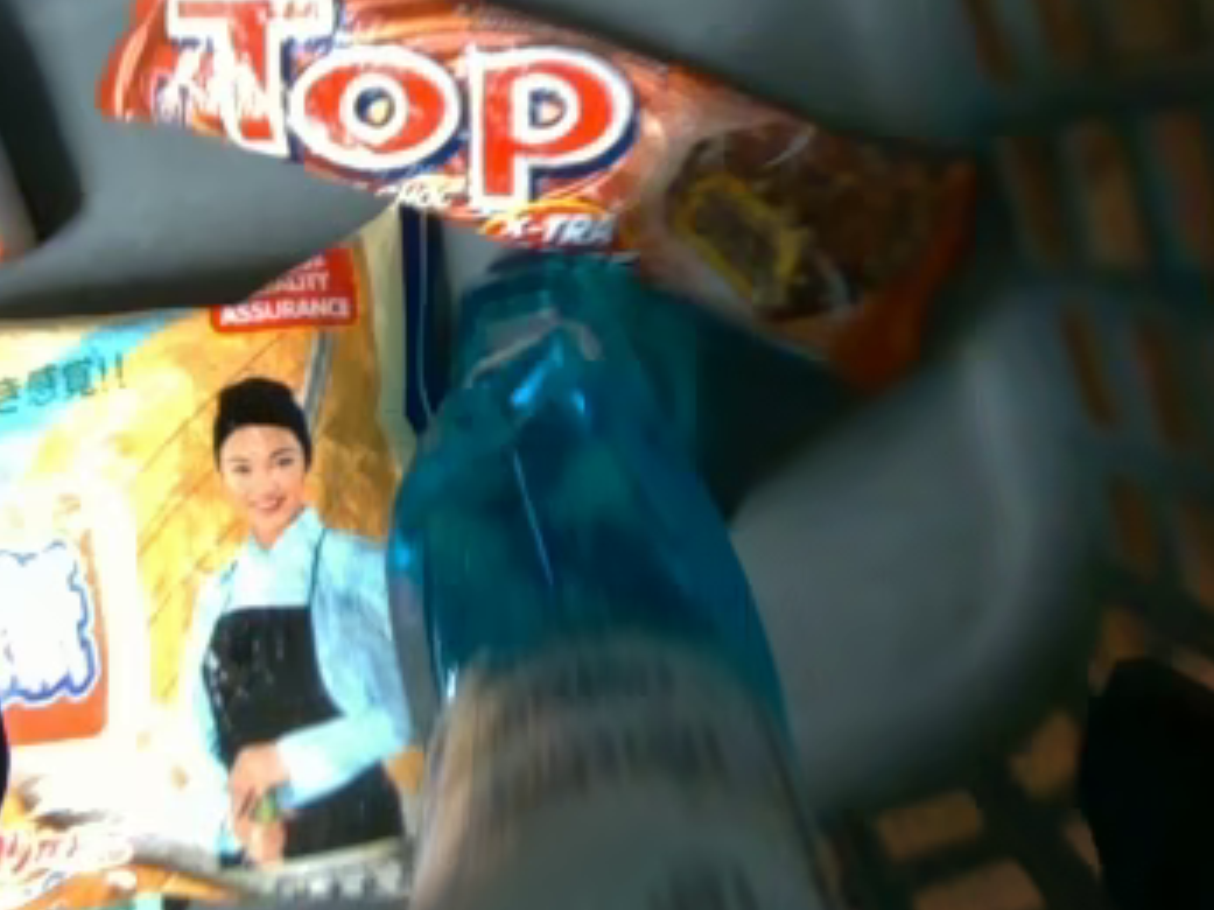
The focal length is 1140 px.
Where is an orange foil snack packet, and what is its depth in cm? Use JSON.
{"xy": [306, 50], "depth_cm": 21.7}
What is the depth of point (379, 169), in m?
0.22
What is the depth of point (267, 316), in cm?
20.4
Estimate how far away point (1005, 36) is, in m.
0.21
